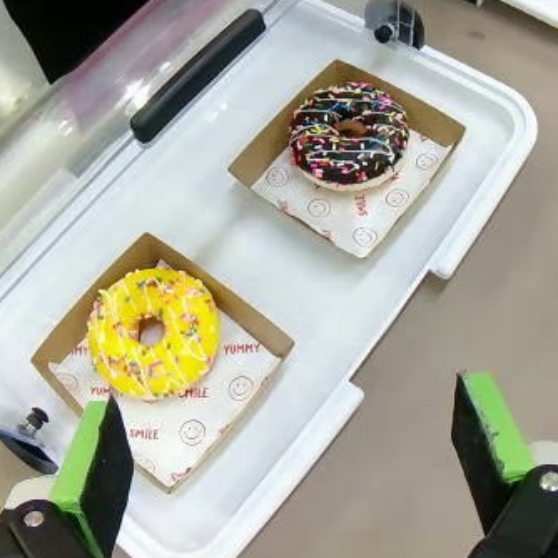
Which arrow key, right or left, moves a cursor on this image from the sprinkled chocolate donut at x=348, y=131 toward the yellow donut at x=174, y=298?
left
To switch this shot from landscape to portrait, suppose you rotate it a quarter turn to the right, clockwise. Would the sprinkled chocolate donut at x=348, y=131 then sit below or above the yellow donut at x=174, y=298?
below
